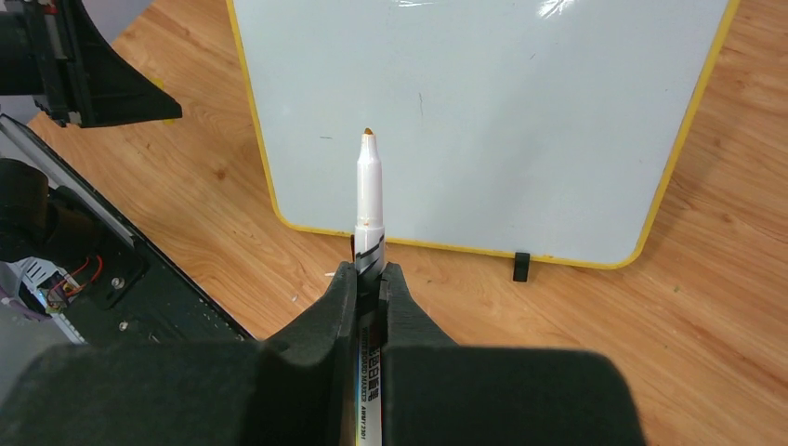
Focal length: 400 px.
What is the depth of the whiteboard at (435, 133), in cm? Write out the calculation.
Physical size ≈ 34.3 cm
Opposite edges: (258, 133), (685, 133)
Size in pixels = 685 − 258 = 427 px
Depth = focal length × physical size ÷ size in pixels = 400 × 34.3 ÷ 427 = 32.1 cm
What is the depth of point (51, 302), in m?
0.470
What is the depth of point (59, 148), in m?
0.569
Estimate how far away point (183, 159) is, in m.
0.520
